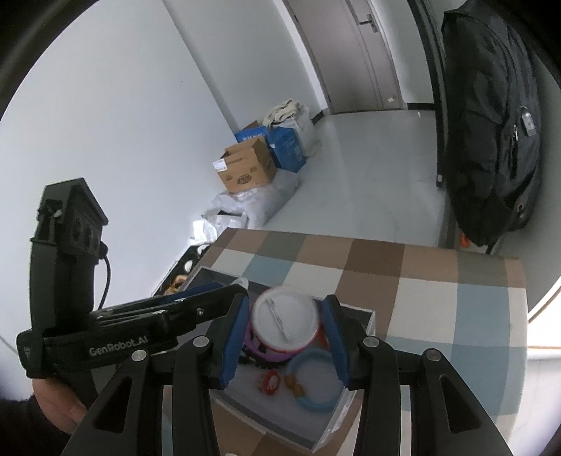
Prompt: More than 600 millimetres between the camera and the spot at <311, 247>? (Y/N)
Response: N.

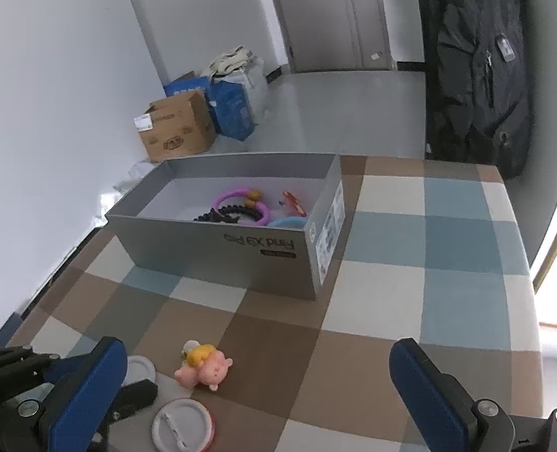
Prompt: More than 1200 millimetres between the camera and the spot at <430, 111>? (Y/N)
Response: N.

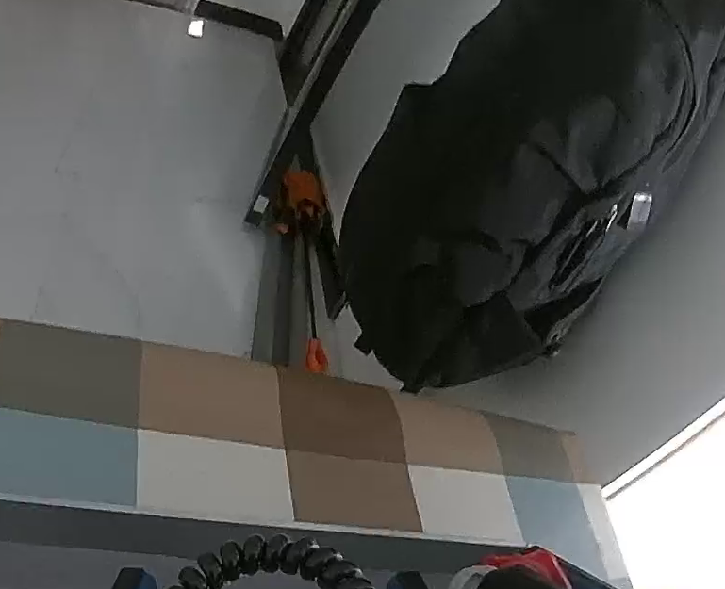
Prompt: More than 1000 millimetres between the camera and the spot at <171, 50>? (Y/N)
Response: Y.

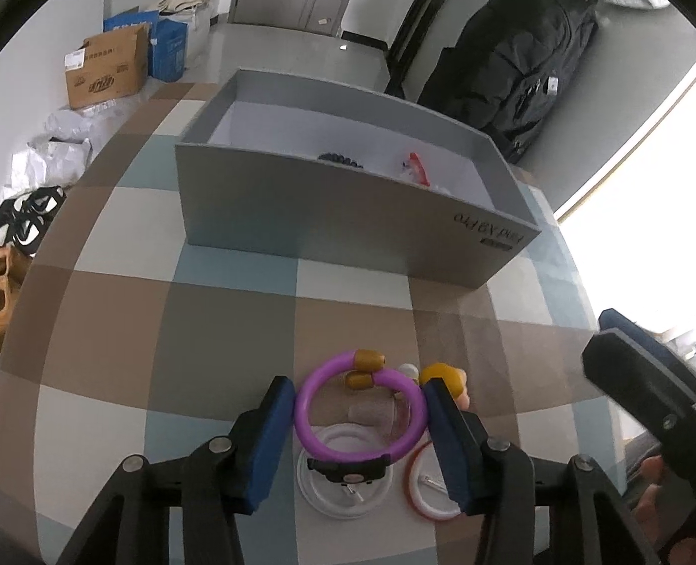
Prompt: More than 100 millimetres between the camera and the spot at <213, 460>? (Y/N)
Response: N.

